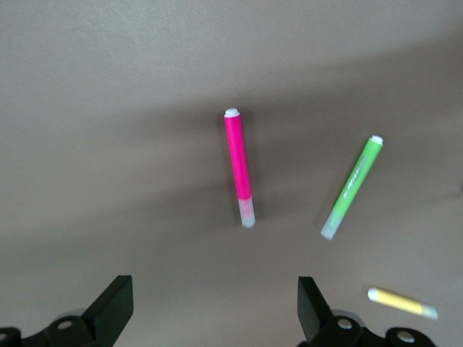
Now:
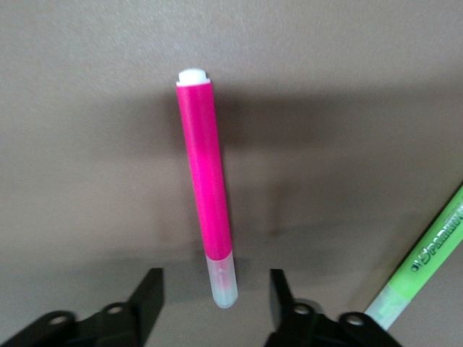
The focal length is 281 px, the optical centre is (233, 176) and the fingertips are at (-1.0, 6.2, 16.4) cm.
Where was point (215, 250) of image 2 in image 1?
[243, 194]
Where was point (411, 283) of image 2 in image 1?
[344, 205]
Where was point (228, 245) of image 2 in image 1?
[249, 191]
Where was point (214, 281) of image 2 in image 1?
[242, 212]
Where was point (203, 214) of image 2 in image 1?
[237, 174]
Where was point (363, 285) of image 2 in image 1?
[321, 209]
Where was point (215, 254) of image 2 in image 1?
[243, 196]
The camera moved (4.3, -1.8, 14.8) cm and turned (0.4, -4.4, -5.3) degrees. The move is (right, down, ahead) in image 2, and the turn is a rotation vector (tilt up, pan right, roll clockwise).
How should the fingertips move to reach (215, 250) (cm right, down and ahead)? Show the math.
Match in image 1: (243, 194)
Lens distortion: small
Corrected for the turn = (243, 194) rotated by (-0.4, 4.4, 5.3) degrees = (263, 198)
Disparity in y = 198 − 250 = -52 px
Pixels from centre = 198 − 176 = 22 px
Depth = (focal length × move down − pixels from centre × move ahead) ÷ disparity = (281 × (-1.8) − 22 × 14.8) ÷ (-52) = (-505.8 − 325.6) ÷ (-52) = -831.4 ÷ (-52) = 16.0 cm
Right of the camera = (x − centre x) × depth ÷ focal length = (215 − 233) × 16.0 ÷ 281 = -1.0 cm
Down from the camera = (y − centre y) × depth ÷ focal length = (250 − 176) × 16.0 ÷ 281 = 4.2 cm
From the fingertips = (right, down, depth) − fingertips = (-1.0, 4.2, 16.0) − (-1.0, 6.2, 16.4) = (0.0, -2.0, -0.4) cm
Between the fingers? no
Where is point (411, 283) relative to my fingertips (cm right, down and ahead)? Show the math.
Match in image 1: (344, 205)
Lens distortion: small
Corrected for the turn = (344, 205) rotated by (-0.4, 4.4, 5.3) degrees = (366, 220)
Disparity in y = 220 − 283 = -63 px
Pixels from centre = 220 − 176 = 44 px
Depth = (focal length × move down − pixels from centre × move ahead) ÷ disparity = (281 × (-1.8) − 44 × 14.8) ÷ (-63) = (-505.8 − 651.2) ÷ (-63) = -1157 ÷ (-63) = 18.4 cm
Right of the camera ≈ 11.8 cm
Down from the camera ≈ 7.1 cm
From the fingertips = (right, down, depth) − fingertips = (11.8, 7.1, 18.4) − (-1.0, 6.2, 16.4) = (12.8, 0.9, 2.0) cm
Between the fingers? no
